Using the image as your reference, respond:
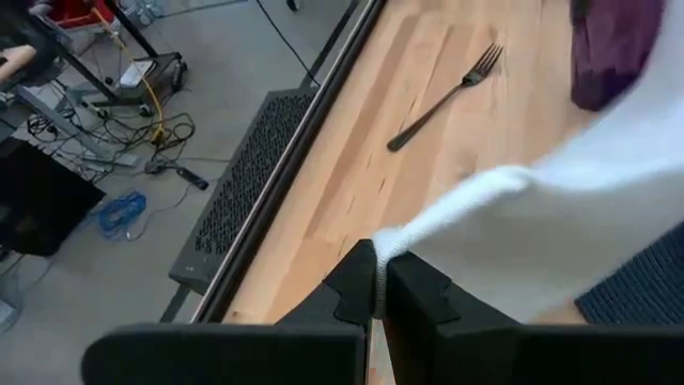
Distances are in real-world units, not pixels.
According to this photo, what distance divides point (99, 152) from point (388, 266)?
9.103 ft

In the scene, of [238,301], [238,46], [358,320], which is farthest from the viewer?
[238,46]

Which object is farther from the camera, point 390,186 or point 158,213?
point 158,213

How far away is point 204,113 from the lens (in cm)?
228.1

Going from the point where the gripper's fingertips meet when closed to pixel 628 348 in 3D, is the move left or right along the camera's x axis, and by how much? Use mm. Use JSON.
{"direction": "right", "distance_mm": 19}

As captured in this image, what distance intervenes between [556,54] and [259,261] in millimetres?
461

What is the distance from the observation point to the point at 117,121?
102.26 inches

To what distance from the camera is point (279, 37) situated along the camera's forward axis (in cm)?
253.5

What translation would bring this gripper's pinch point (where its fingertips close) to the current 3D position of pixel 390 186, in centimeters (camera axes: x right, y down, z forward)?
(4.5, -3.0, 30.6)

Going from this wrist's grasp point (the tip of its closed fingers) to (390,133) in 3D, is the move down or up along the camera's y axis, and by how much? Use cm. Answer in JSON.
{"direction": "up", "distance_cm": 10.4}

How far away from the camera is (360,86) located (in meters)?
0.55

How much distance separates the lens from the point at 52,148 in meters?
2.18

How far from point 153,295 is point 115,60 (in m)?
2.63

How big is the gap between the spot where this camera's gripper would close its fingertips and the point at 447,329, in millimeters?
55

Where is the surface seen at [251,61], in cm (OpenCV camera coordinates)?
(-66.9, -96.6, 247.6)

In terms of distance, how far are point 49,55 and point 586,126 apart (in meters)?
3.17

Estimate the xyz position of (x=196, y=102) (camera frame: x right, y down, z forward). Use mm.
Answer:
(-1039, -655, 2407)

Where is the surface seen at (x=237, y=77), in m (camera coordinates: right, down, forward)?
(-0.747, -0.827, 2.408)

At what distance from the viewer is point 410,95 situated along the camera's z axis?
49.5 centimetres

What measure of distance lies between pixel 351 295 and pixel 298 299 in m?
0.32

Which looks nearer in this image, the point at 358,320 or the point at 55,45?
the point at 358,320

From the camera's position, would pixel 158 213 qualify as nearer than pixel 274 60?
Yes

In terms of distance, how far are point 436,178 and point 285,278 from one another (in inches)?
8.16

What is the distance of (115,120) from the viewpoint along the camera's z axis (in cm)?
261.5

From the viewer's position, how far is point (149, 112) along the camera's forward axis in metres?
2.50

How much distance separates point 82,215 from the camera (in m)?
2.07

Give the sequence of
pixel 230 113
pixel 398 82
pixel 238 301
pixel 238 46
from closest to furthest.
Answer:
1. pixel 238 301
2. pixel 398 82
3. pixel 230 113
4. pixel 238 46
